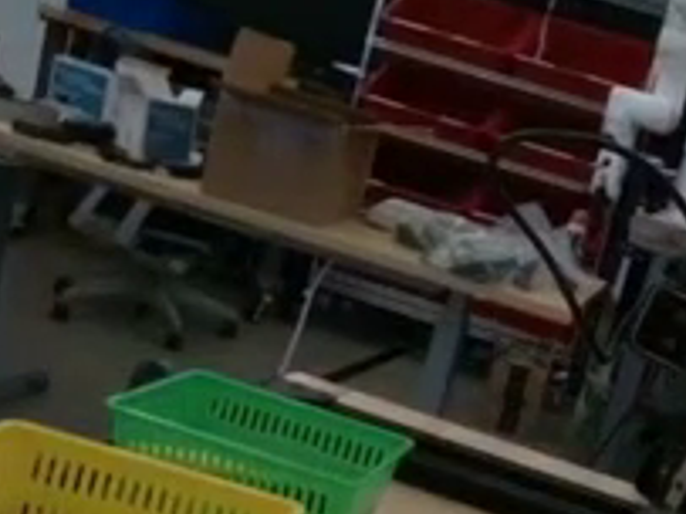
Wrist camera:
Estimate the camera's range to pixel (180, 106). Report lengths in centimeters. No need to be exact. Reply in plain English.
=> The depth of pixel (180, 106) is 286cm.
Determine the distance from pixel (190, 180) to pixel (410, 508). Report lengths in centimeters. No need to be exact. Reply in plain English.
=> Going straight from pixel (190, 180) to pixel (410, 508) covers 202cm.
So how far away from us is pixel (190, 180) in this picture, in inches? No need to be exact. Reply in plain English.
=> The camera is separated from pixel (190, 180) by 105in.
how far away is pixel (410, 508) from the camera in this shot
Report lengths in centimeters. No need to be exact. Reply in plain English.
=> Pixel (410, 508) lies at roughly 72cm from the camera.
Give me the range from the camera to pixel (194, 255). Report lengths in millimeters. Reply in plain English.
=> Seen from the camera, pixel (194, 255) lies at a depth of 4614mm.
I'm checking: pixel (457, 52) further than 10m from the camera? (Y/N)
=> N
